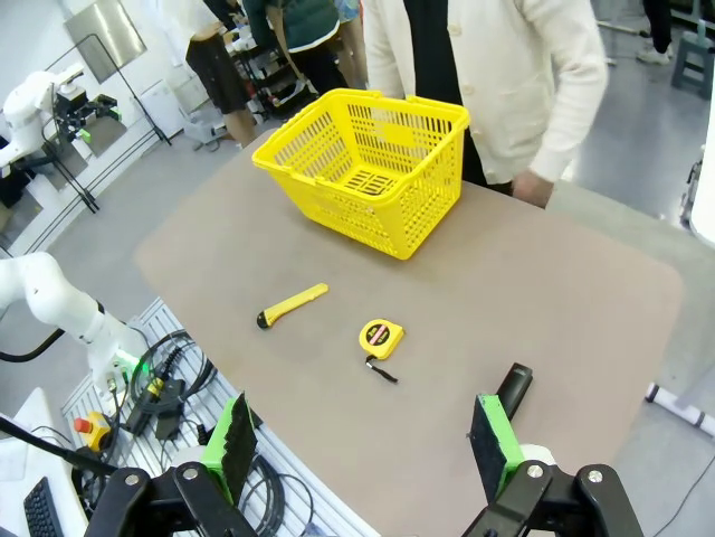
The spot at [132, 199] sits 334.8 cm from the camera.
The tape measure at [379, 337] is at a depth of 62.3 cm.
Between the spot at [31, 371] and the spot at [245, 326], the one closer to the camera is the spot at [245, 326].
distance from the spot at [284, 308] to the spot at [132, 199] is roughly 337.1 cm
